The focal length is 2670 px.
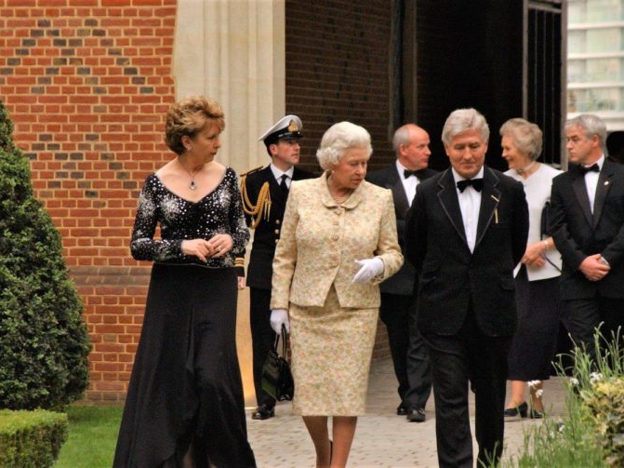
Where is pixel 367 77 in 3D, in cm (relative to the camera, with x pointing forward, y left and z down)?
(2567, -54, -150)

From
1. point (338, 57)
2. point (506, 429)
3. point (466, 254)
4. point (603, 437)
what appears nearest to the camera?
point (603, 437)

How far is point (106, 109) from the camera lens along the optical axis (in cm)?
2030

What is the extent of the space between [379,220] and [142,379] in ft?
4.89

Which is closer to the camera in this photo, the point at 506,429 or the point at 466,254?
the point at 466,254

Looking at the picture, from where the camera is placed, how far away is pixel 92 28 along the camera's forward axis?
798 inches

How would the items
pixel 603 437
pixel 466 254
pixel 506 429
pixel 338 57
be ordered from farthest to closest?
pixel 338 57, pixel 506 429, pixel 466 254, pixel 603 437

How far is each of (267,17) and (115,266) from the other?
228 centimetres

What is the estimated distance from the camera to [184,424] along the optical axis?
13.2 metres

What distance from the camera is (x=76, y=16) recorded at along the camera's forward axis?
66.6ft

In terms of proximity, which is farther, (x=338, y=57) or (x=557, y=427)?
(x=338, y=57)

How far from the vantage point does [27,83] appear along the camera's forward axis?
2048cm

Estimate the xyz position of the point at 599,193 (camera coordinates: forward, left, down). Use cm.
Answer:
(1665, -179, -26)

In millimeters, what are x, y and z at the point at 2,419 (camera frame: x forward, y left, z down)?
(13542, 1571, 939)

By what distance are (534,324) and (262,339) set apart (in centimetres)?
190

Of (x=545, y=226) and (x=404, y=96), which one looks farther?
(x=404, y=96)

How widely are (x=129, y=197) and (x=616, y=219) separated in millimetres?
4919

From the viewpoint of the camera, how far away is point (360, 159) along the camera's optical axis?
44.6 ft

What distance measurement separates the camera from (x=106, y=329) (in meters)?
20.2

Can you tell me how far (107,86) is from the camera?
20.3m

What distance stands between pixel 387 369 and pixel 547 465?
11703mm

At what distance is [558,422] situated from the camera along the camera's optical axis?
14289 millimetres

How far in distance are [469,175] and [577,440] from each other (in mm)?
1376
